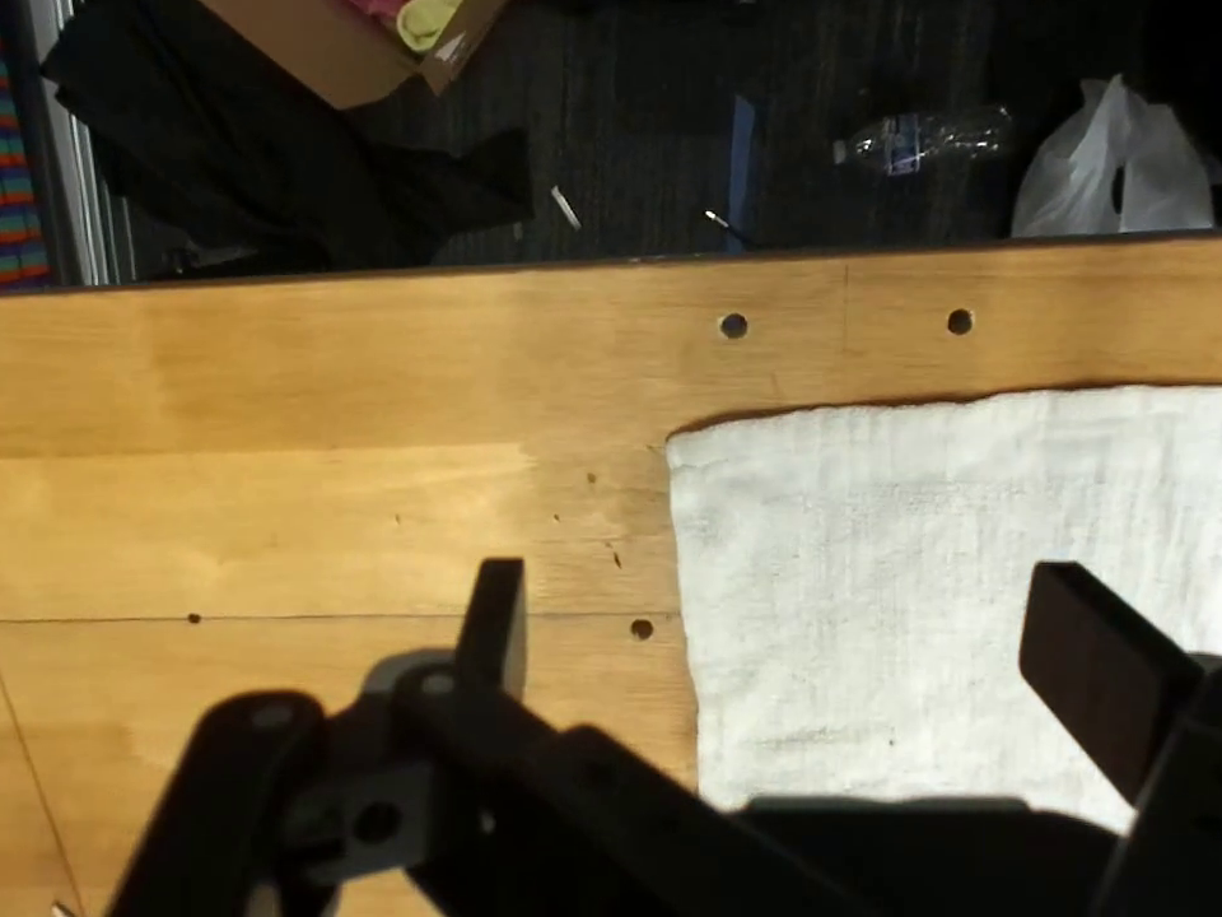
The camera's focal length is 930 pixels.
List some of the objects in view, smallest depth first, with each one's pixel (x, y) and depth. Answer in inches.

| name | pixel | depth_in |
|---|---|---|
| cardboard box | [350, 59] | 38.9 |
| white plastic bag | [1123, 162] | 40.5 |
| black cloth | [189, 121] | 45.7 |
| clear plastic bottle | [899, 144] | 46.8 |

